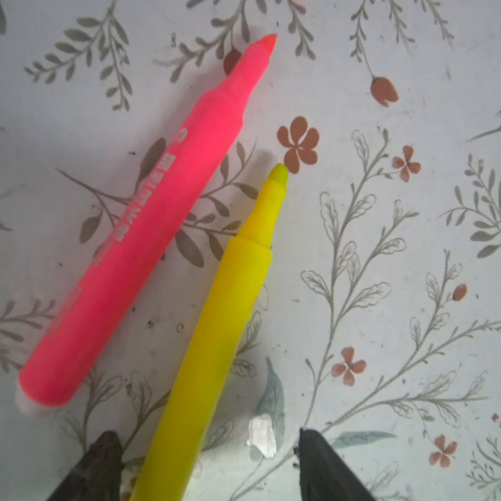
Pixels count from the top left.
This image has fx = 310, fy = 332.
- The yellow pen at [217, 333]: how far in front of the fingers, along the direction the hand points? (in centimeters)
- Approx. 1.2 cm.
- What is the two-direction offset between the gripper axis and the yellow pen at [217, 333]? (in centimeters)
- Right 0.2 cm; up 3.2 cm.
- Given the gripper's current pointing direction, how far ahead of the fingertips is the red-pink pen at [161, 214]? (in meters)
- Approx. 0.022 m.
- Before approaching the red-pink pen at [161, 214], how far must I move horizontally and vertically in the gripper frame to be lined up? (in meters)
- Left 0.013 m; up 0.062 m.
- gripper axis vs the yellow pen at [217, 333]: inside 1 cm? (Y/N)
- N.
